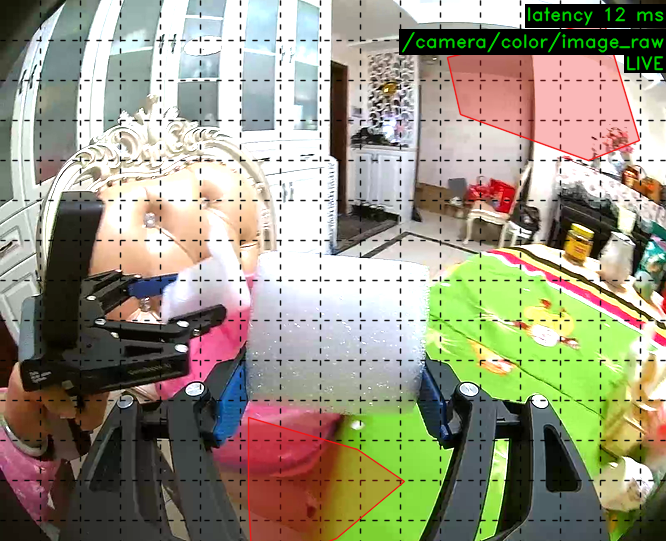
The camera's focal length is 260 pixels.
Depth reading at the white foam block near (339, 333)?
The camera is 3.7 in from the white foam block near (339, 333).
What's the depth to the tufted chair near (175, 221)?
The camera is 14.0 in from the tufted chair near (175, 221).
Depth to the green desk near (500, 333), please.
Roughly 11.7 in.
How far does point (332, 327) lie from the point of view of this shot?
Its depth is about 3.7 in.
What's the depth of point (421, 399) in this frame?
Estimated at 3.5 in.
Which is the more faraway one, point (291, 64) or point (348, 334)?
Point (291, 64), it's more distant.
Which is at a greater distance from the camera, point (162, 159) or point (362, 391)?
That would be point (162, 159).
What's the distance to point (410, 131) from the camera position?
It's roughly 111.5 in from the lens.
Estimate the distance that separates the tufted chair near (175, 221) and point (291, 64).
About 60.5 in apart.
